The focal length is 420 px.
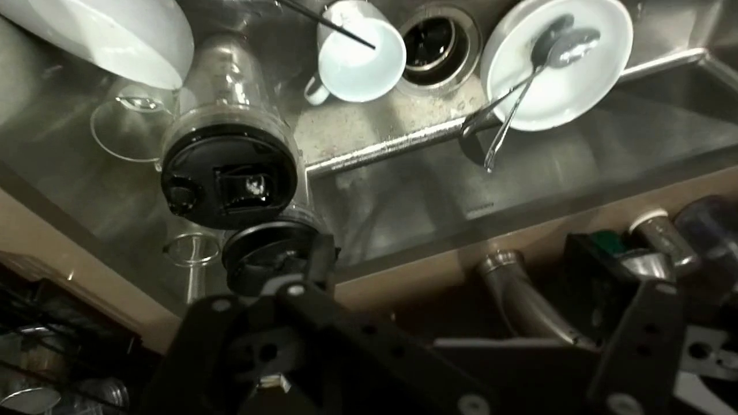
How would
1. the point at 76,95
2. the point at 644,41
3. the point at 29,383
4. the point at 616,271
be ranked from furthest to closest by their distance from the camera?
the point at 29,383
the point at 644,41
the point at 76,95
the point at 616,271

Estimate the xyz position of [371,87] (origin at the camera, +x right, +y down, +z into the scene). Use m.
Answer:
(-0.001, -0.094, 0.327)

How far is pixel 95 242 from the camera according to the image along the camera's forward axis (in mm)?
413

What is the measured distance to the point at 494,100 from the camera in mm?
372

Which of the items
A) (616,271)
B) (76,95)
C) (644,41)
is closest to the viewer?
(616,271)

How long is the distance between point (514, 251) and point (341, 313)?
428mm

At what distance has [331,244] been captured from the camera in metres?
0.15

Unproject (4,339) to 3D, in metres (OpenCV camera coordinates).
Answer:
(-0.372, 0.132, 0.429)

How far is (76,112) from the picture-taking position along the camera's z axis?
0.34 meters

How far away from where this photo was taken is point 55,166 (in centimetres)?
36.4

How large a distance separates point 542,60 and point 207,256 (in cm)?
38.2

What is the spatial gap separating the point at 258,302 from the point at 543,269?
1.589 feet

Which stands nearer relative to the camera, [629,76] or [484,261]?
[629,76]

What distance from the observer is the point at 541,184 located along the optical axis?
18.93 inches

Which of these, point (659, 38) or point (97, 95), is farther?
point (659, 38)

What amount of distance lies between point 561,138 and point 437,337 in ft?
0.93

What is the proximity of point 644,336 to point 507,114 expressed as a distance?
12.67 inches

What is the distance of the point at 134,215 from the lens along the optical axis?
1.392 feet

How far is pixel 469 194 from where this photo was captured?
1.567 feet

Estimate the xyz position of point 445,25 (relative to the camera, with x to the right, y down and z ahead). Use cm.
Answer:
(5.8, -14.3, 33.1)

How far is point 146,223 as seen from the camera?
0.43 m

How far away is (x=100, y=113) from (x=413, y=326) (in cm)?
41.8

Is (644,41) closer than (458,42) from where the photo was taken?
No
